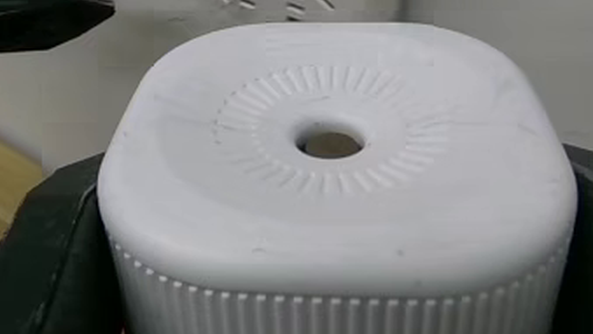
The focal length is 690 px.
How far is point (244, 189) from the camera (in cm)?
7.6
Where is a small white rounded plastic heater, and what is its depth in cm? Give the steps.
Position in the image: (338, 203)
Endpoints: (118, 264), (562, 264)
Size in pixels = 562 - 118 = 444 px
True size ≈ 4.8 cm
Distance from the camera = focal length · true size / size in pixels = 690 · 4.8 / 444 = 7.5 cm
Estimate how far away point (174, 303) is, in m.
0.071
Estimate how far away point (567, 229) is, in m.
0.073
